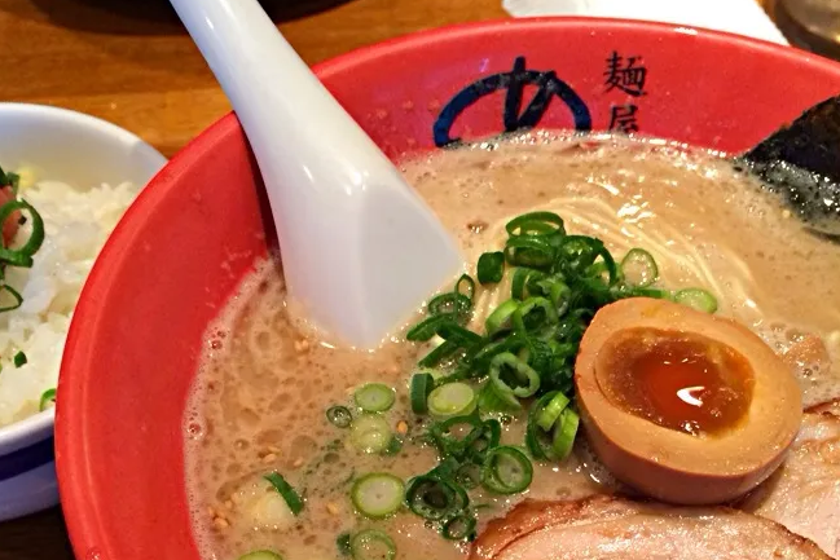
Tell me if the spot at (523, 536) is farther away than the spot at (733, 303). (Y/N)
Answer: N
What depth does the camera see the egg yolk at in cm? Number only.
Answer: 27.2
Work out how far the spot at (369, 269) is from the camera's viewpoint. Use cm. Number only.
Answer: 30.0
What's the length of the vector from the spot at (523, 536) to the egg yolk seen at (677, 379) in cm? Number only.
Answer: 4.8
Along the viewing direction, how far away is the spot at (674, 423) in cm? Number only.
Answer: 26.5
